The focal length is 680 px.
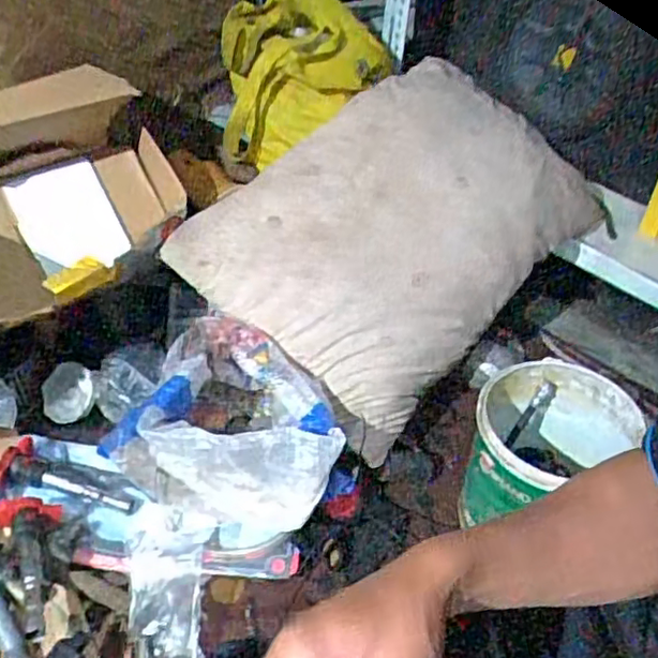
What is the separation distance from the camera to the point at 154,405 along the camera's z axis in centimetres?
71.4

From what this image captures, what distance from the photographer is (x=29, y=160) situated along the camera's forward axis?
2.655ft

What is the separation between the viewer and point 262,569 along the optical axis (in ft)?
2.53

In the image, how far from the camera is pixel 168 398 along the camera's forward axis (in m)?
0.74

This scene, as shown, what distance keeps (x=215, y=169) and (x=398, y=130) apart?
264 millimetres

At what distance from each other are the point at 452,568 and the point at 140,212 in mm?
784

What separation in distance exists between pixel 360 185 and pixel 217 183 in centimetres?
22.9

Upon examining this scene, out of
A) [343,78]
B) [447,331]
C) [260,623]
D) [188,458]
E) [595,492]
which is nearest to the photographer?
[595,492]

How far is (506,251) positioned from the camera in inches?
34.97

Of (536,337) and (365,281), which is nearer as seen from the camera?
(365,281)

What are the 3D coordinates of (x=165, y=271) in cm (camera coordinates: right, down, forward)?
(-20.3, -7.1, 84.6)

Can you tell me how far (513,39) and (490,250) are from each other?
1.255 ft

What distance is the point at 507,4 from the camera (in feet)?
3.45

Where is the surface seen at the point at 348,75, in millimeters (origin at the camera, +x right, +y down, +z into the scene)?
(28, -364, 979)

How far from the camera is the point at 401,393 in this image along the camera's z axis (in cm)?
84.2

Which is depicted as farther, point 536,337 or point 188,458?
point 536,337

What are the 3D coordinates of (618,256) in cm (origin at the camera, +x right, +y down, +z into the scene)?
(45.3, -11.3, 106.4)

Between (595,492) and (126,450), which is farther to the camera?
(126,450)

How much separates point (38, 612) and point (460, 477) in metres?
0.52

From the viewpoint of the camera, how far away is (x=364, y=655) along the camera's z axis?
0.33 meters

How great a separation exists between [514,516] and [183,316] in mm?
595

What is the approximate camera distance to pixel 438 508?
34.26 inches

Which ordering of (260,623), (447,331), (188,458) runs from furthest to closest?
(447,331) > (260,623) > (188,458)
